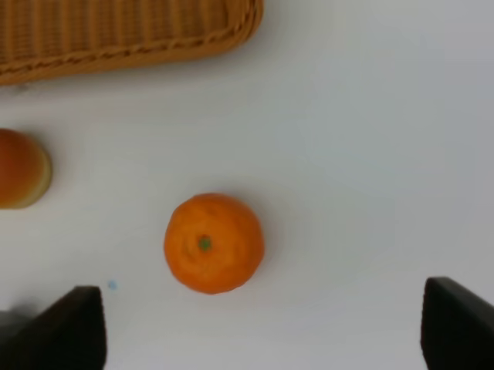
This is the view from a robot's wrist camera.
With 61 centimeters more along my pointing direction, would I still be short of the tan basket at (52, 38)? no
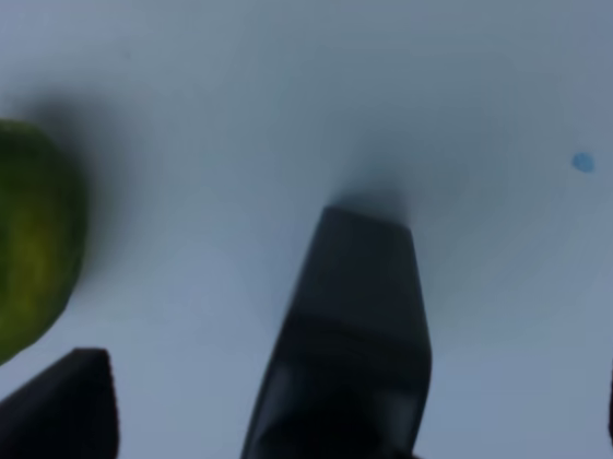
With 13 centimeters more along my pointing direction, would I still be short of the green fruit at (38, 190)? no
